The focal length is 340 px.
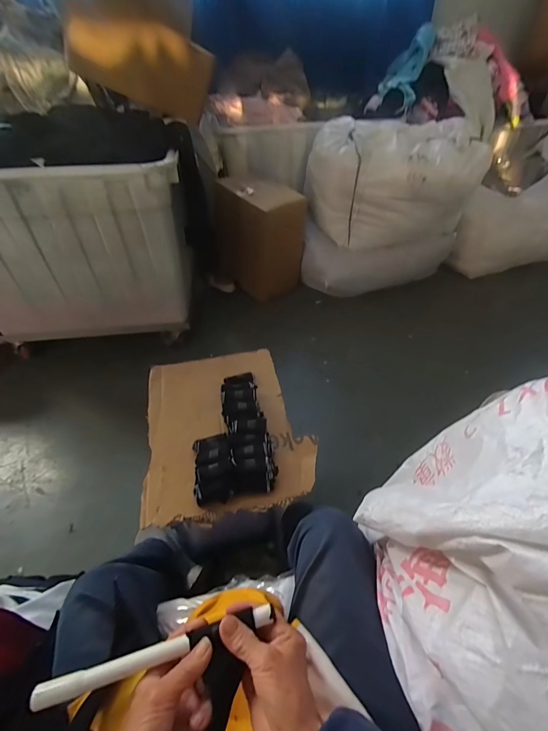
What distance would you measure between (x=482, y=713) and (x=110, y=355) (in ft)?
4.886

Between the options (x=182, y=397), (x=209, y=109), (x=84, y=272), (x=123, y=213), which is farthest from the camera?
(x=209, y=109)

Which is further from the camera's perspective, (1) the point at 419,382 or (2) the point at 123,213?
(1) the point at 419,382

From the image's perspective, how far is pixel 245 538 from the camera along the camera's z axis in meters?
0.848

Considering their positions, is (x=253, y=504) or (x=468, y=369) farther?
(x=468, y=369)

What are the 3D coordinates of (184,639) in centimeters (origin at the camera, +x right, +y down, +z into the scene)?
(-8.8, 26.8, 33.6)

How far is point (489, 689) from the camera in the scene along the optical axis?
294mm

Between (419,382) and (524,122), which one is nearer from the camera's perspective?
(419,382)

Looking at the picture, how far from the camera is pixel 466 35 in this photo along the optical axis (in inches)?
67.13

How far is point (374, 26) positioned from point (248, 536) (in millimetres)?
2703

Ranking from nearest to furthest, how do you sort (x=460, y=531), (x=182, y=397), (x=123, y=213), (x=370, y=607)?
(x=460, y=531)
(x=370, y=607)
(x=182, y=397)
(x=123, y=213)

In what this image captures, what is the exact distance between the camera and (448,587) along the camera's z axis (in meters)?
0.376

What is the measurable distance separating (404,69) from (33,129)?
1.826 meters

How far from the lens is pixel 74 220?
100.0cm

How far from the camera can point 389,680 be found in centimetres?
39.9

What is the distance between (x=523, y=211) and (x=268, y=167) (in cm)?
134.2

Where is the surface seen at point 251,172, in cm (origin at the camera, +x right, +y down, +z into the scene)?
(-11.2, -98.7, 174.8)

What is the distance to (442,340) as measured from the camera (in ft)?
4.850

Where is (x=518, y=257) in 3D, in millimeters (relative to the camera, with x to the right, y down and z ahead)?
(1365, -600, 1910)

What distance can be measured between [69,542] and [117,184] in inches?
40.39

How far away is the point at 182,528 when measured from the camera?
2.736 feet

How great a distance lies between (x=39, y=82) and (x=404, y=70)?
1.729 m

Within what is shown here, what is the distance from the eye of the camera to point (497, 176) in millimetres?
1839
